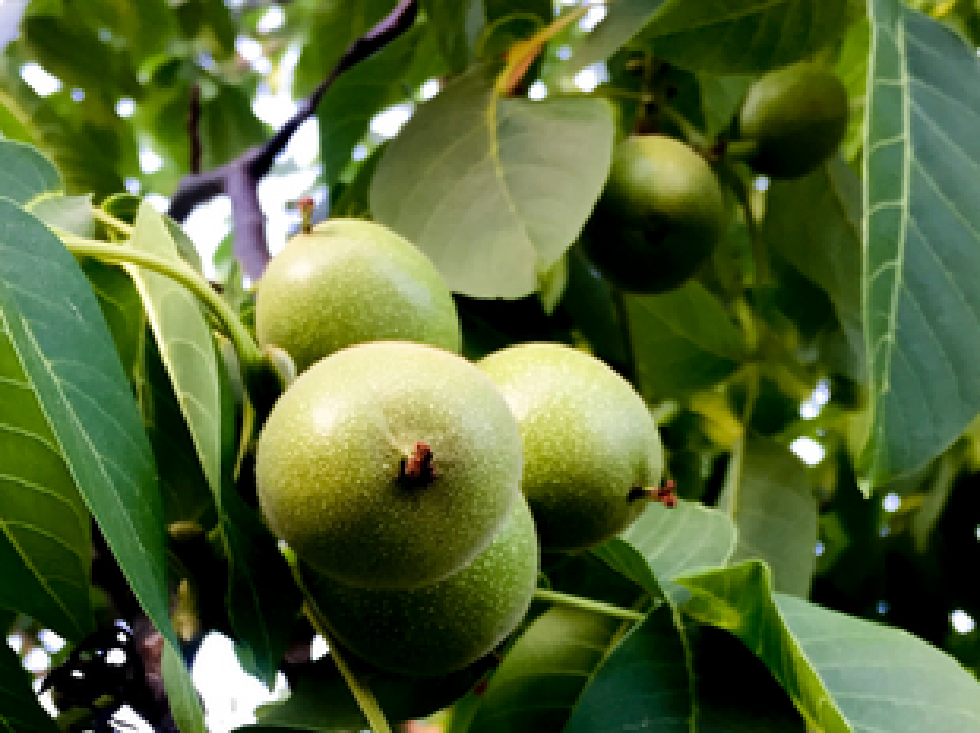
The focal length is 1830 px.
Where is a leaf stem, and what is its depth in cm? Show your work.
Location: (181, 279)
Edge pixels: (58, 235), (263, 358)
Apparent size = sqrt((263 - 58)^2 + (358 - 235)^2) = 239 px
Physical size ≈ 4.4 cm
Distance = focal length * physical size / apparent size = 1830 * 4.4 / 239 = 33.7 cm
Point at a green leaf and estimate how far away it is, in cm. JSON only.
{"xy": [83, 409], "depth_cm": 28.5}
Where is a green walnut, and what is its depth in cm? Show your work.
Location: (390, 466)
Edge pixels: (260, 494), (516, 434)
Apparent size = sqrt((516 - 260)^2 + (494 - 434)^2) = 263 px
Physical size ≈ 4.4 cm
Distance = focal length * physical size / apparent size = 1830 * 4.4 / 263 = 30.6 cm
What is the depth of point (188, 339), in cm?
31.9
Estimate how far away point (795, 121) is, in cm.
47.4
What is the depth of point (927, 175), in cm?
36.5
